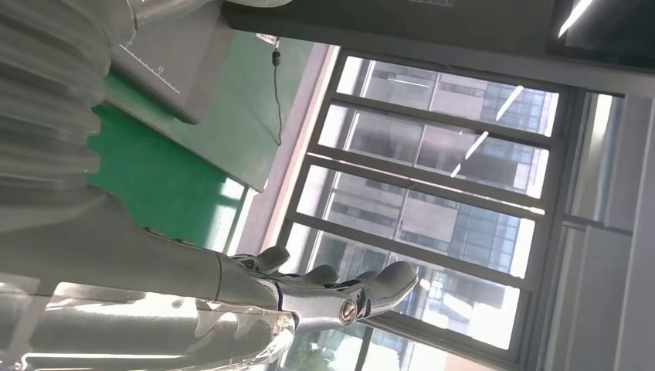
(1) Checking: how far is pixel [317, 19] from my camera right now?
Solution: 41.6 centimetres.
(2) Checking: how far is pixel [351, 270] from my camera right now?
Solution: 292.1 centimetres.
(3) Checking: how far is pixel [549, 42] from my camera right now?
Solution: 35.4 centimetres.
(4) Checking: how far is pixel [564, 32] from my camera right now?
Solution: 35.0 centimetres.
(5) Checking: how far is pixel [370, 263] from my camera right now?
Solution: 289.2 centimetres.
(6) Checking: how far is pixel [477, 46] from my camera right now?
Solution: 37.3 centimetres.
